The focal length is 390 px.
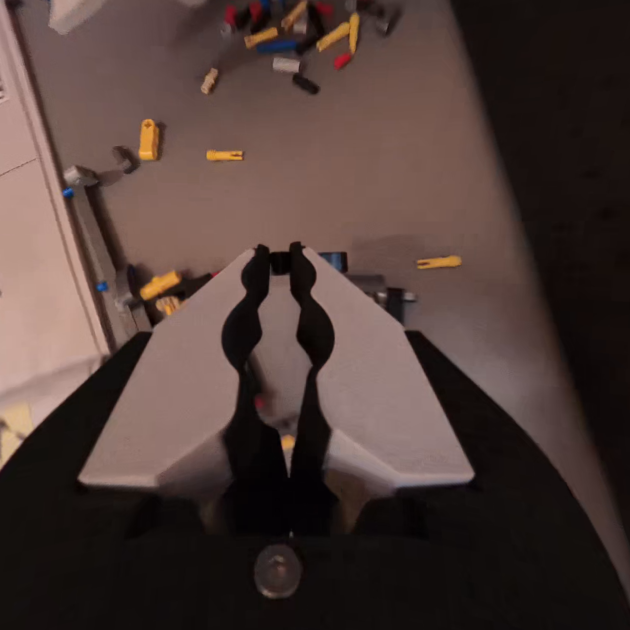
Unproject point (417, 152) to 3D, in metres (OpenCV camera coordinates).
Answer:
(0.056, -0.092, 0.220)

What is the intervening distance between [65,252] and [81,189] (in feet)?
0.13

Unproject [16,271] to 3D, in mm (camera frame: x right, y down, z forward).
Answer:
(-180, -27, 220)

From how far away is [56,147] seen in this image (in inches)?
9.11

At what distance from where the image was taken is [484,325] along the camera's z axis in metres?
0.21

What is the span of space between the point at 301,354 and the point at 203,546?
0.529 ft

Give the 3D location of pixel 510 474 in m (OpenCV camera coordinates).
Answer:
(0.032, 0.026, 0.070)

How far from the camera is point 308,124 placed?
0.23 m

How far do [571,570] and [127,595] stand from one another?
5.8 cm

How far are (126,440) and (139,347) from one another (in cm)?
2.5

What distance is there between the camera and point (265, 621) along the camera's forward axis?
0.05m

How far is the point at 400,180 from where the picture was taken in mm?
219

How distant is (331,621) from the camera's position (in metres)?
0.05

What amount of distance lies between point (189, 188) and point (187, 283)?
0.06 meters

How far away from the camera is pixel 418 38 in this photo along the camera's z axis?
0.743 feet

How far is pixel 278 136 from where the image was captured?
0.739 ft

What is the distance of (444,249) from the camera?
21.5 cm
